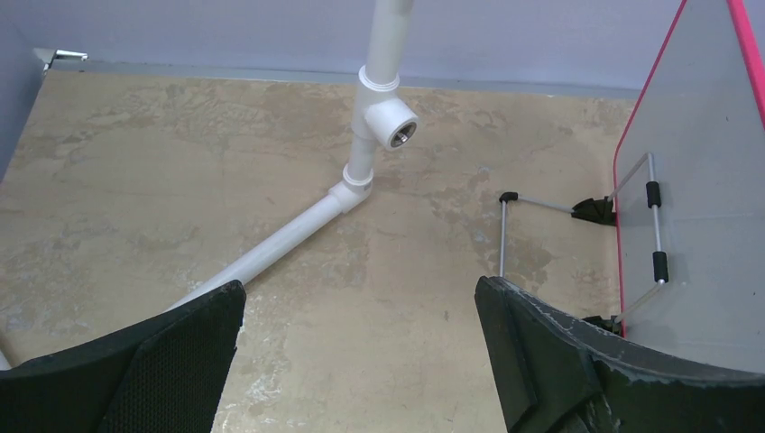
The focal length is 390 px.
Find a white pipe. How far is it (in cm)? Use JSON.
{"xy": [383, 63], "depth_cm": 29.0}
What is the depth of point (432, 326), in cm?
41.6
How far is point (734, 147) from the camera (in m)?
0.26
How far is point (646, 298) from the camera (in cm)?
37.2
